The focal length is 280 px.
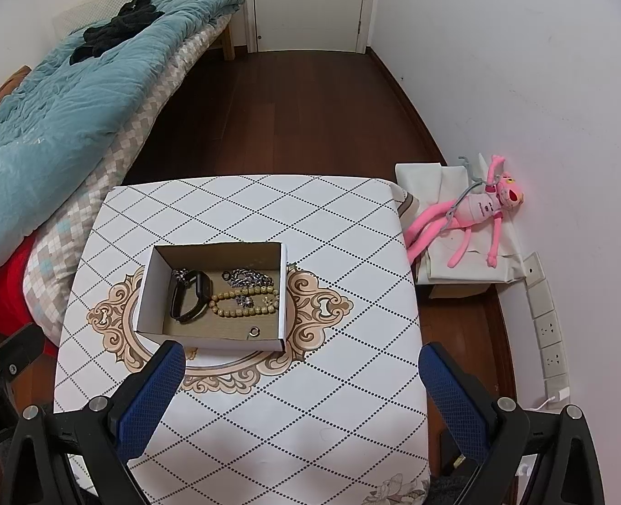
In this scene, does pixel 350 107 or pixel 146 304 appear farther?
pixel 350 107

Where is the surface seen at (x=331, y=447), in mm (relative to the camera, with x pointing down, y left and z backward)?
(231, -27, -277)

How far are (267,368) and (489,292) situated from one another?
2.638ft

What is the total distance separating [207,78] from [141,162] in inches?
33.40

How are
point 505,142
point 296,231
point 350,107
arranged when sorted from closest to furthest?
1. point 296,231
2. point 505,142
3. point 350,107

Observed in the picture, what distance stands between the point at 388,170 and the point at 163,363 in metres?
1.168

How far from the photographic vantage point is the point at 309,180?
0.475 meters

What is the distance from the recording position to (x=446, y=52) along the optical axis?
33.65 inches

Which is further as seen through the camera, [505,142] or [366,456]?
[505,142]

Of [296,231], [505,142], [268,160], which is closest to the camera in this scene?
[296,231]

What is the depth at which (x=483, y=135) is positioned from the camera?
30.24 inches

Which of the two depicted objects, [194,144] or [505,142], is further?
[194,144]

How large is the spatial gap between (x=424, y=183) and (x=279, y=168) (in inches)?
22.39

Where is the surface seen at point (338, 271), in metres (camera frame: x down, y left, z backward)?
(0.026, -0.039, -0.394)

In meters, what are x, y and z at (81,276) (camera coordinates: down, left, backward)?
(0.037, 0.390, -0.362)

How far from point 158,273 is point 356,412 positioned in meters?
0.308

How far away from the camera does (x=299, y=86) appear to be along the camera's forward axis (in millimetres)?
1447

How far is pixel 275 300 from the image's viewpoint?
365 mm

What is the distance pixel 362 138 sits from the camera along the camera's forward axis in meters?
1.218

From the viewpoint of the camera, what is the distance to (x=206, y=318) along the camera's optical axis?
13.70 inches

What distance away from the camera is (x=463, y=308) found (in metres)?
0.820

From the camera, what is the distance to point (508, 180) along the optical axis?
619mm

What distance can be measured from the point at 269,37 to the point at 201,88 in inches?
28.87
